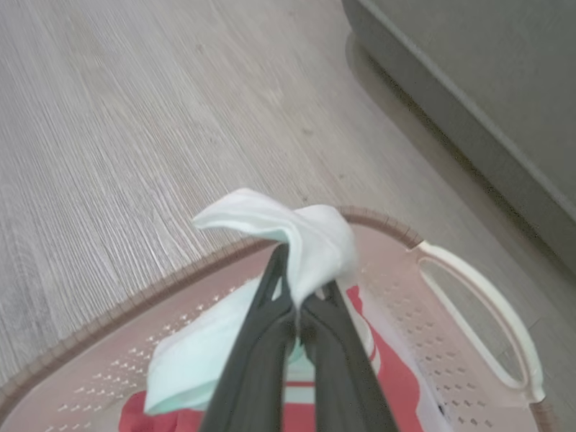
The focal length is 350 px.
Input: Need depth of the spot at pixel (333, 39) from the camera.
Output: 52.8 cm
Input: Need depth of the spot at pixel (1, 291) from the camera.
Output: 34.2 cm
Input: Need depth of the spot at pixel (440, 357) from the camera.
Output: 26.2 cm
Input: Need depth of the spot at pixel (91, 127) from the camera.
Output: 42.4 cm
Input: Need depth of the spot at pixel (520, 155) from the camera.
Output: 31.2 cm
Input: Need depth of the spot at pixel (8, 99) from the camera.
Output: 42.8 cm
